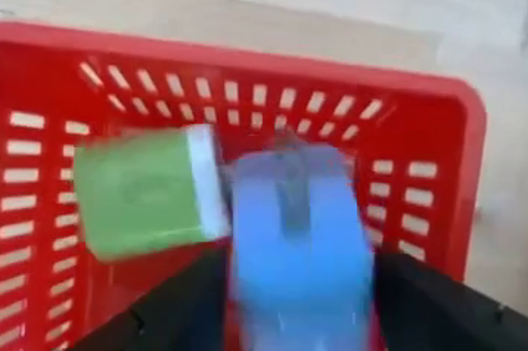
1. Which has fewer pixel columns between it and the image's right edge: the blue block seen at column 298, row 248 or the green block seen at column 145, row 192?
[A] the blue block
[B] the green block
[A]
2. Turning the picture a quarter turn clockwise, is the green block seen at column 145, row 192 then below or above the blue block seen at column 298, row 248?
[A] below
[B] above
[B]
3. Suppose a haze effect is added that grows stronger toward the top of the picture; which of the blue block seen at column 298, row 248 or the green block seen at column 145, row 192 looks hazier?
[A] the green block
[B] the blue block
[A]
